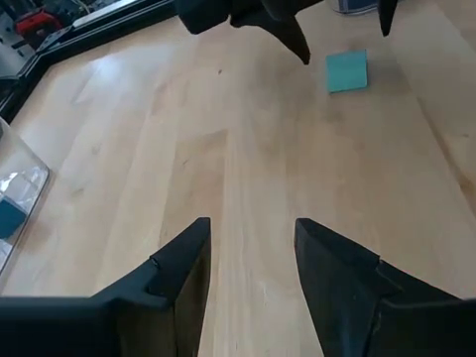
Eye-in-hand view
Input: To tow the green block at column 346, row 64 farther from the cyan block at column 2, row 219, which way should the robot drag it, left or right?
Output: right
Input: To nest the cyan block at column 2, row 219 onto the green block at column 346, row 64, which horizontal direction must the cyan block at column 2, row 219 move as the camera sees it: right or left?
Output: right
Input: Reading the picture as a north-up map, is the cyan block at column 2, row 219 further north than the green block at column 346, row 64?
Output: no
